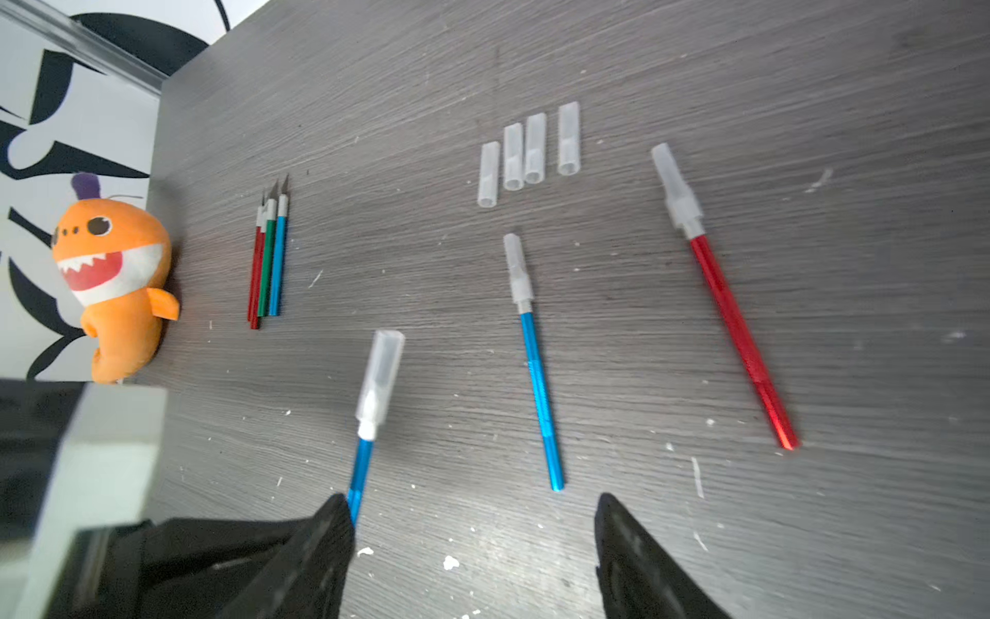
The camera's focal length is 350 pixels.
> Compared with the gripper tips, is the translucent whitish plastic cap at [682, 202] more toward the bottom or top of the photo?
top
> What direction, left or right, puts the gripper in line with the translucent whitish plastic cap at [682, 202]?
right
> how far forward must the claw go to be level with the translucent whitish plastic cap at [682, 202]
11.4 cm
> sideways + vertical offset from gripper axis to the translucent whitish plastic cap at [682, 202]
10.0 cm to the right, then 5.6 cm up
